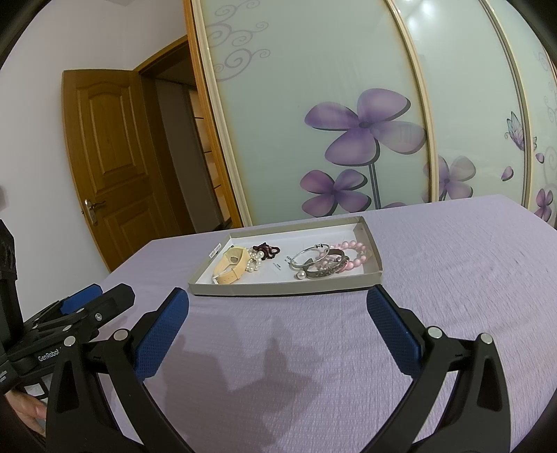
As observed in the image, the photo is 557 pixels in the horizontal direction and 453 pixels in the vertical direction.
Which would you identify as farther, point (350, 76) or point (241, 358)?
point (350, 76)

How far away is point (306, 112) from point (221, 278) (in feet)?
2.15

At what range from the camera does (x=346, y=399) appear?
0.437 feet

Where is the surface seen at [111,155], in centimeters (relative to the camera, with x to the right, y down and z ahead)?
(-116.6, -49.8, 110.8)

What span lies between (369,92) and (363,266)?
671mm

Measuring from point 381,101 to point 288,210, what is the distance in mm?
578

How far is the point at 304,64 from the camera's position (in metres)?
0.62

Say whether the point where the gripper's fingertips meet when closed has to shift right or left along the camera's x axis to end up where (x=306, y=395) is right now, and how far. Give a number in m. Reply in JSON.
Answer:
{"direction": "right", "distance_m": 0.024}

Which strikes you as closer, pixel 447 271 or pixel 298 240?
pixel 447 271

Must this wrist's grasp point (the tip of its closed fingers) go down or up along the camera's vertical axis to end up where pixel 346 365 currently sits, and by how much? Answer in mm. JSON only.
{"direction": "down", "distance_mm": 97}

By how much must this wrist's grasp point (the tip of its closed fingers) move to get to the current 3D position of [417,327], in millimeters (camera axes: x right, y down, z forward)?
(50, 1, -69)

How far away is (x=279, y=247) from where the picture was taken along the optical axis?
16.69 inches

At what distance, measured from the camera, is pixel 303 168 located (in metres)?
0.80

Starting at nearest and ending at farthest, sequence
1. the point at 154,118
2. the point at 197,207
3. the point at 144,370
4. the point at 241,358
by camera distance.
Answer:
1. the point at 144,370
2. the point at 241,358
3. the point at 154,118
4. the point at 197,207

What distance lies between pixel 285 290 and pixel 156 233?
5.178ft

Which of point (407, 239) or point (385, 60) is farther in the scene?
point (385, 60)

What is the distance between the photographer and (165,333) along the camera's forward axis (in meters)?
0.07

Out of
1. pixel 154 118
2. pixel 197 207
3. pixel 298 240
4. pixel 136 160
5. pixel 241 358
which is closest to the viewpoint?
pixel 241 358

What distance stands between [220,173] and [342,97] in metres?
0.56

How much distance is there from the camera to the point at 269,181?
843 mm

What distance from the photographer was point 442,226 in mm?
333

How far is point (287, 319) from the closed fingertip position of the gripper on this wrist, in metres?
0.14

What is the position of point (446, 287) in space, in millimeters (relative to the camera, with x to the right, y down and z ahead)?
(219, 80, 206)

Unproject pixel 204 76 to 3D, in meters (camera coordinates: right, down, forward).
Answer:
(-0.302, -0.612, 0.684)

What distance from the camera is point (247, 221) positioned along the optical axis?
0.92 m

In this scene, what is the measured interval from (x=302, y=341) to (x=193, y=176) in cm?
237.3

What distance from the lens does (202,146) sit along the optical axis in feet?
8.33
